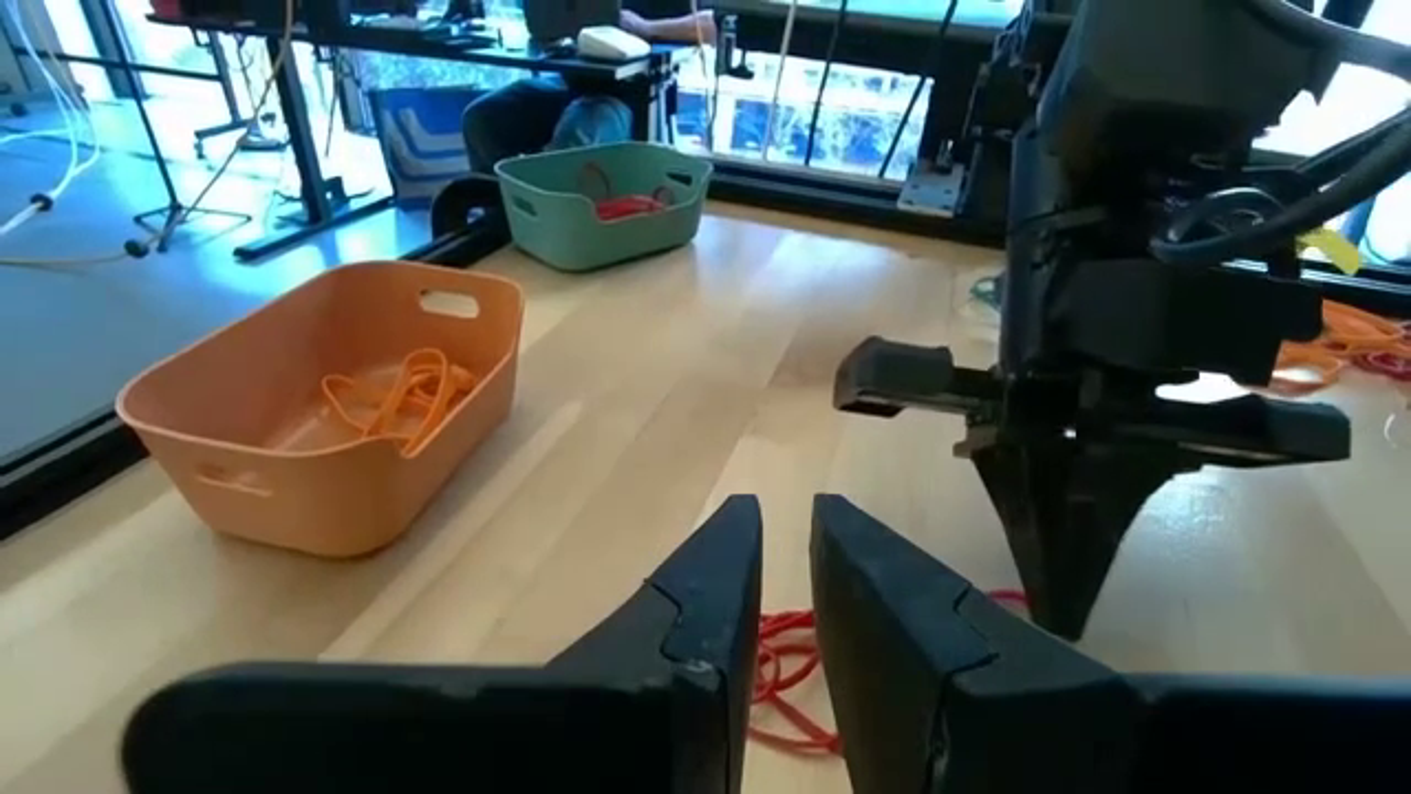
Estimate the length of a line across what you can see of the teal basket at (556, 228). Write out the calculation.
Actual size ≈ 15.1 cm
Edges: (510, 220), (704, 192)
Size in pixels = √((704 − 510)² + (220 − 192)²) = 196 px
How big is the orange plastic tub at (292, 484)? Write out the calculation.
Actual size ≈ 15.1 cm
Edges: (188, 499), (521, 318)
Size in pixels = √((521 − 188)² + (499 − 318)²) = 379 px
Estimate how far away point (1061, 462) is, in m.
0.246
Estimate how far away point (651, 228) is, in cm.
52.7
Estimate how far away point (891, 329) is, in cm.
46.7
